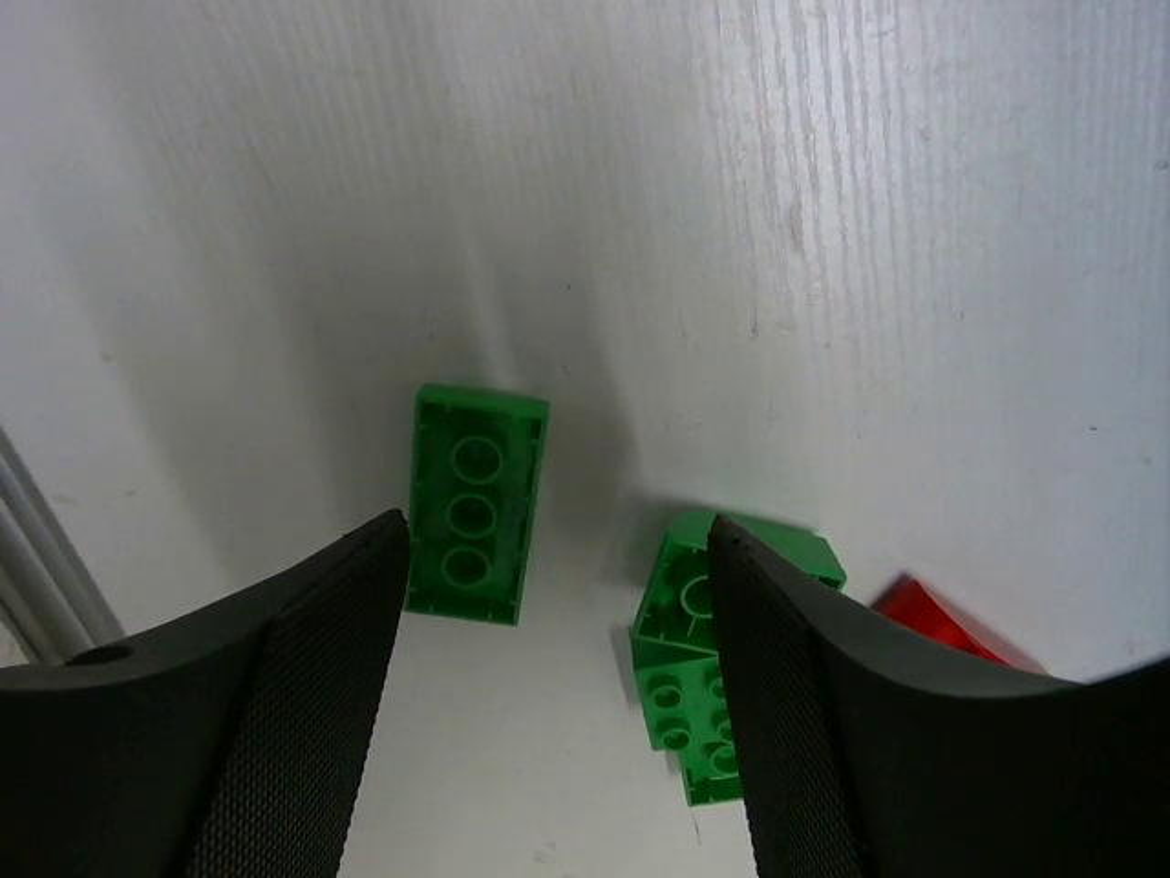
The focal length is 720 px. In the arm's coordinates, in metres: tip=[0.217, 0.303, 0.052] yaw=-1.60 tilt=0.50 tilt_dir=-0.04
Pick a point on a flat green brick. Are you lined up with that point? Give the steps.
Flat green brick: pixel (474, 503)
Spot straight below the gripper: (561, 451)
Gap right in the image ≈ -0.022 m
Gap up in the image ≈ -0.012 m
Image right, in the arm's axes = (cos(yaw), sin(yaw)) = (cos(-1.60), sin(-1.60)) = (-0.029, -1.000)
Image up, in the arm's axes = (-sin(yaw), cos(yaw)) = (1.000, -0.029)
Move = gap right × image right + gap up × image up = -0.022 × (-0.029, -1.000) + (-0.012) × (1.000, -0.029) = (-0.011, 0.022) m
Target = tip + move = (0.217, 0.303) + (-0.011, 0.022) = (0.206, 0.325) m
Distance to move = √((-0.011)² + 0.022²) = 0.025 m
Lined up (within 0.02 m)? 0.025 ≥ 0.02, so no
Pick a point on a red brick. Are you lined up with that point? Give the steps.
Red brick: pixel (942, 619)
Spot straight below the gripper: (561, 451)
Gap right in the image ≈ 0.103 m
Gap up in the image ≈ -0.042 m
Image right, in the arm's axes = (cos(yaw), sin(yaw)) = (cos(-1.60), sin(-1.60)) = (-0.029, -1.000)
Image up, in the arm's axes = (-sin(yaw), cos(yaw)) = (1.000, -0.029)
Move = gap right × image right + gap up × image up = 0.103 × (-0.029, -1.000) + (-0.042) × (1.000, -0.029) = (-0.045, -0.102) m
Target = tip + move = (0.217, 0.303) + (-0.045, -0.102) = (0.172, 0.201) m
Distance to move = √((-0.045)² + (-0.102)²) = 0.111 m
Lined up (within 0.02 m)? 0.111 ≥ 0.02, so no
